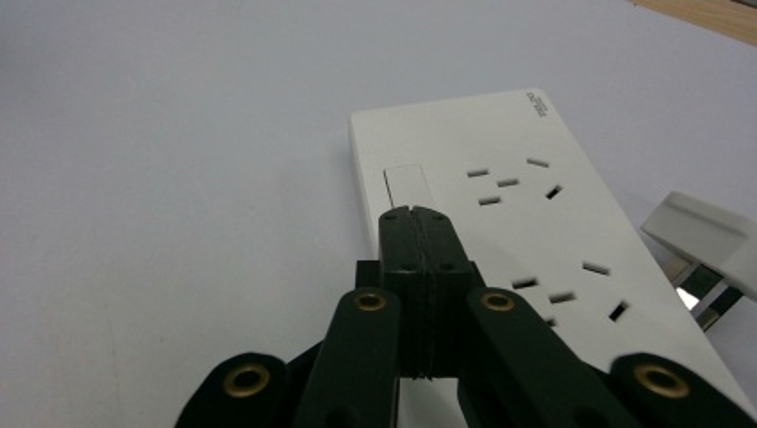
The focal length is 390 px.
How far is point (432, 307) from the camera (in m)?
0.073
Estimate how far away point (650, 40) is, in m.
0.227
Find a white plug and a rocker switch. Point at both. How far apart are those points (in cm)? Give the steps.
White plug: pixel (706, 238), depth ~ 11.2 cm
Rocker switch: pixel (407, 186), depth ~ 13.7 cm
Offset in the image plane ~ 8.6 cm
Depth offset = 13.7 - 11.2 = 2.5 cm
Straight-line distance = sqrt(offset in the image plane**2 + depth offset**2) = sqrt(8.6**2 + 2.5**2) = 9.0 cm
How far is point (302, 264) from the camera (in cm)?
14.8
